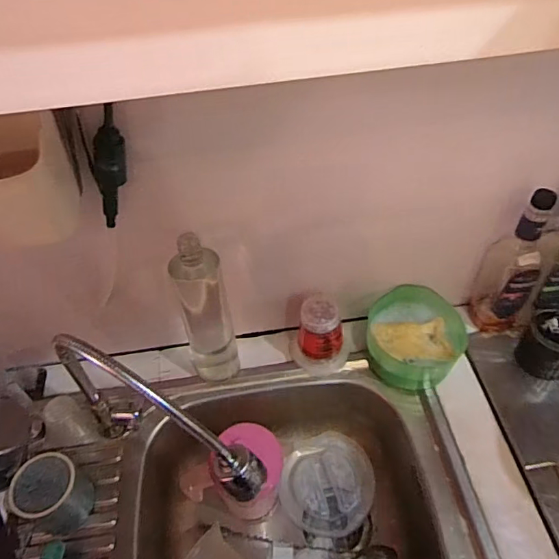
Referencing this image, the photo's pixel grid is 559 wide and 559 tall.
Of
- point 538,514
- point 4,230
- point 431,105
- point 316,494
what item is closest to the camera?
point 4,230

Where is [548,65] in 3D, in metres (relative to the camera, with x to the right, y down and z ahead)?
(0.389, -0.310, 0.691)

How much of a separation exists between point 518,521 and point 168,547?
50.8 cm

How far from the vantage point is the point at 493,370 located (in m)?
0.773

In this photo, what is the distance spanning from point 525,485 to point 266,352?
42.4 cm

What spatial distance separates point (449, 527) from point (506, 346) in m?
0.316

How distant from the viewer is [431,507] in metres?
0.650

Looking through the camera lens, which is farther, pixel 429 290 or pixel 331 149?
pixel 429 290

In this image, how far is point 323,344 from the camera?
74.7 centimetres

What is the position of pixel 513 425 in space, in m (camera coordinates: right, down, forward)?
(0.352, 0.220, 0.719)

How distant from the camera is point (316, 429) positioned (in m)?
0.856

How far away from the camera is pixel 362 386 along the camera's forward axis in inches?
30.76

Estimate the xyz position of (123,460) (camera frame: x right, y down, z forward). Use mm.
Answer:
(-234, 273, 718)

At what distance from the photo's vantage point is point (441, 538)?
2.053ft

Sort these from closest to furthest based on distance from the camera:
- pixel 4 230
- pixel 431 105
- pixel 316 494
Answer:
pixel 4 230 → pixel 431 105 → pixel 316 494

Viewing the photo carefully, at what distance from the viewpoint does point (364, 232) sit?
0.768m

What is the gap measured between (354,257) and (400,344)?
0.160 metres

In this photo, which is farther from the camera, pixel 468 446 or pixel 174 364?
pixel 174 364

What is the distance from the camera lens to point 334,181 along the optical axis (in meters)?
0.720

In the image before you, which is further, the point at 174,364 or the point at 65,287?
the point at 174,364

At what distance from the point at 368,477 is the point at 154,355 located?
1.383ft

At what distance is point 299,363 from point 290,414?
0.381ft

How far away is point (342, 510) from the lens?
796 millimetres
